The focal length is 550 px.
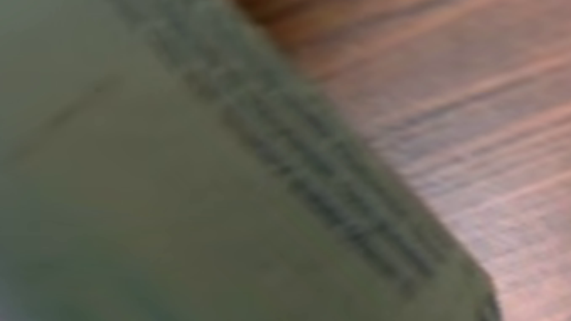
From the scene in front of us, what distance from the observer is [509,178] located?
0.15 metres

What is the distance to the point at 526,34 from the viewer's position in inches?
5.39

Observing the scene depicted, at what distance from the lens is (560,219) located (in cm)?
16.0

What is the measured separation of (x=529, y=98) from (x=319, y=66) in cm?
5.9

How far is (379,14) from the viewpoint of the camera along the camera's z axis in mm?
137

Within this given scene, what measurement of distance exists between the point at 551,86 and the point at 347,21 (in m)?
0.06

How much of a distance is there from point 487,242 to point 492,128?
1.55 inches

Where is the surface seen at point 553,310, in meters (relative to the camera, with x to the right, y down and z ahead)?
(0.092, 0.052, 0.176)

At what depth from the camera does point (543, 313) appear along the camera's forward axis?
177 millimetres

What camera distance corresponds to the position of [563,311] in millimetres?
176

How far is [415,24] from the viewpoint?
13.8cm

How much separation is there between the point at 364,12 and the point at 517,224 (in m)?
0.08

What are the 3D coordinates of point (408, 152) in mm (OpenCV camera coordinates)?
(35, -2, 152)

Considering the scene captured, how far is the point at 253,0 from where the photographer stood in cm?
13.8

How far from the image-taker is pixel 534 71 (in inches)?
5.55

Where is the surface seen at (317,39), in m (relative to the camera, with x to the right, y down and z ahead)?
(0.009, -0.031, 0.141)
